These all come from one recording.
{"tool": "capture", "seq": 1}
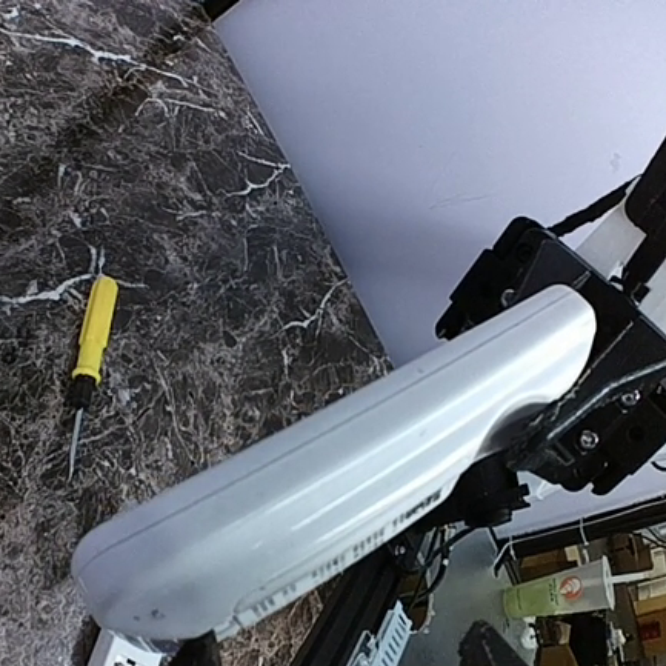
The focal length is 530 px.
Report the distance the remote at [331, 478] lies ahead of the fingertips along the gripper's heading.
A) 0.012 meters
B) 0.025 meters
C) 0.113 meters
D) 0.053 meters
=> A)
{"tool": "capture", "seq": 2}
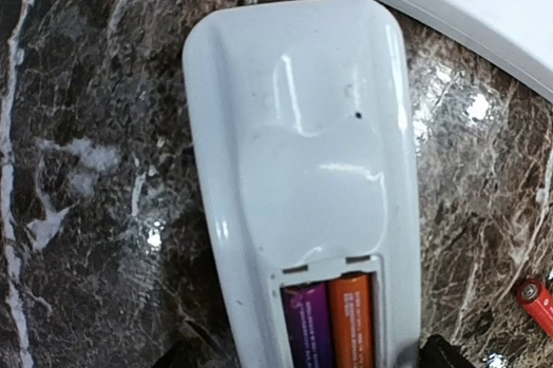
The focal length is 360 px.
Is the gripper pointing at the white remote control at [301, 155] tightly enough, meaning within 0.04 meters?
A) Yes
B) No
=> B)
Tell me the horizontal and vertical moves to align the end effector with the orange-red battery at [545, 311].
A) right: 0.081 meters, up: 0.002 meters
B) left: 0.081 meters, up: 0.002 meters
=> A)
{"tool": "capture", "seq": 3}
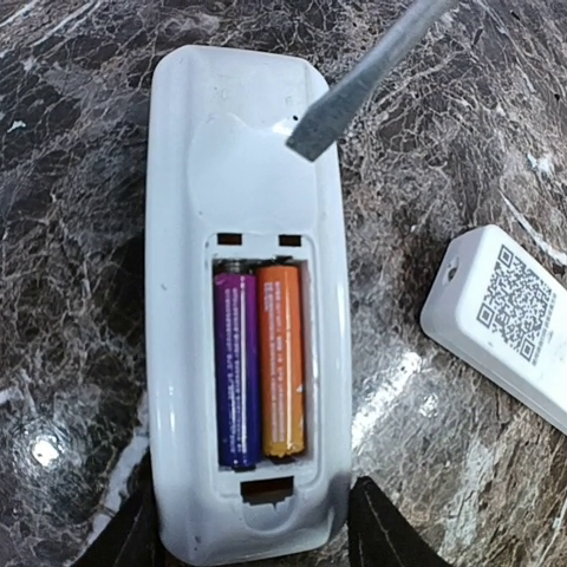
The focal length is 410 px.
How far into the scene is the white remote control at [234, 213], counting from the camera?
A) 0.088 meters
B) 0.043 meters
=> A)
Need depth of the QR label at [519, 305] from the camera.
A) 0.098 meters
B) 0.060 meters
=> A)
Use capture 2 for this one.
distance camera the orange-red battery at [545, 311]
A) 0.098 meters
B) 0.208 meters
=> A)
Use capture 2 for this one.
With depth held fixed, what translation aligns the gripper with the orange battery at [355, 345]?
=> right: 0.010 meters, up: 0.018 meters
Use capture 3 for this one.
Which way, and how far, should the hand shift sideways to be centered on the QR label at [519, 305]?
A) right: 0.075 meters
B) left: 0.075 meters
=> A)
